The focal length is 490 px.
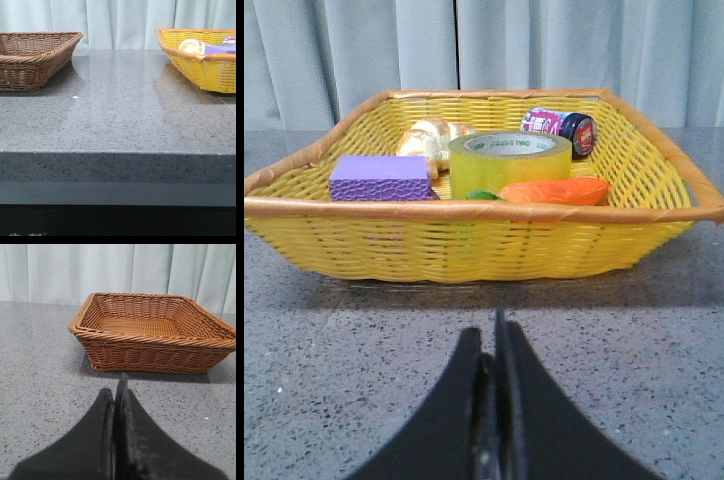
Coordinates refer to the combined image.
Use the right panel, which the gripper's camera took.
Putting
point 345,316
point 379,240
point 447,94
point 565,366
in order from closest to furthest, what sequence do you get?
1. point 565,366
2. point 379,240
3. point 345,316
4. point 447,94

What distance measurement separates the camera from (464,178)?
0.41 m

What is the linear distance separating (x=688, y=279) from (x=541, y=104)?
34.3 centimetres

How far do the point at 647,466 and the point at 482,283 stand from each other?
158mm

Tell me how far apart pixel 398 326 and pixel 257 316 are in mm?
89

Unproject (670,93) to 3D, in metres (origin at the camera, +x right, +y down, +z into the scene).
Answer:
(0.271, -0.213, 0.716)

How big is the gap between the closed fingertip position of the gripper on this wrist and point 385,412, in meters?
0.13

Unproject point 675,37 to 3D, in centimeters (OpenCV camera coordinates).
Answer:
(26.4, -27.9, 67.9)

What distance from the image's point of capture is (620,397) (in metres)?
0.23

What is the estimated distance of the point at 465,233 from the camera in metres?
0.28

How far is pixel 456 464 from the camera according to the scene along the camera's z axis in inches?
2.53

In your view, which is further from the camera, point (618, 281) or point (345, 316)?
point (618, 281)

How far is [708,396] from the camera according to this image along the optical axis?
0.23 meters

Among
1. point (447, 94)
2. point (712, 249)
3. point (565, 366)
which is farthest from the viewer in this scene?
point (447, 94)

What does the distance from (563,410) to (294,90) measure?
0.78 meters

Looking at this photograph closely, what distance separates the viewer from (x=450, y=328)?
285 mm

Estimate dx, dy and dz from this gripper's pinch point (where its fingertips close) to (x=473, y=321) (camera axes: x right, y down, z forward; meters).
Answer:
(-0.009, 0.019, 0.174)

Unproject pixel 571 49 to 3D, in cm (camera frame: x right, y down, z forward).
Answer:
(12.4, -27.0, 69.5)

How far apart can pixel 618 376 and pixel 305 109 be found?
678mm

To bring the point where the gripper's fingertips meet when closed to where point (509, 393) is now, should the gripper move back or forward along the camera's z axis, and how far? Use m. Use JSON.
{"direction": "back", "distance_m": 0.033}

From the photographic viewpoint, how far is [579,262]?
304mm

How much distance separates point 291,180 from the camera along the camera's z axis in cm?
36.1

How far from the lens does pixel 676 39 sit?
681mm

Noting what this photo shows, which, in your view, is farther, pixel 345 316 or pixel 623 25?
pixel 623 25

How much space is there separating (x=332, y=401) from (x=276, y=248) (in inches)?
4.19

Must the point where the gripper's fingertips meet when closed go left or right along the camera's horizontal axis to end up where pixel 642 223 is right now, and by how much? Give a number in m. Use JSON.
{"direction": "right", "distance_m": 0.082}

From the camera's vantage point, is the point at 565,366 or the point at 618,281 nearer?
the point at 565,366
